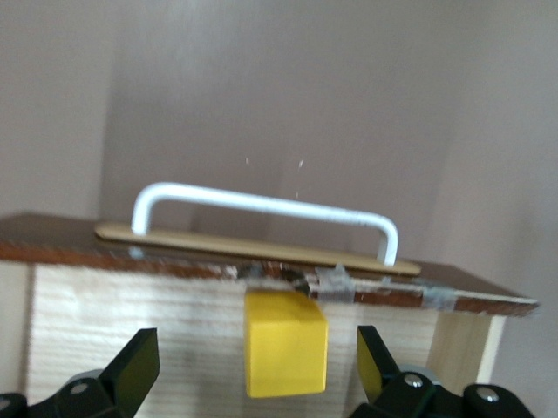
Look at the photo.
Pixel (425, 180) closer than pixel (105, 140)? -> Nope
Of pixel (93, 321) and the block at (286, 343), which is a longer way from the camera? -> pixel (93, 321)
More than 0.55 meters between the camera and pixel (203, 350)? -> Nope
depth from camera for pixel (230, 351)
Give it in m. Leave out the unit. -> 0.247
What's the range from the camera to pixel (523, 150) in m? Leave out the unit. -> 0.380
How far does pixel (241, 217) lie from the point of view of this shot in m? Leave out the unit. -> 0.348
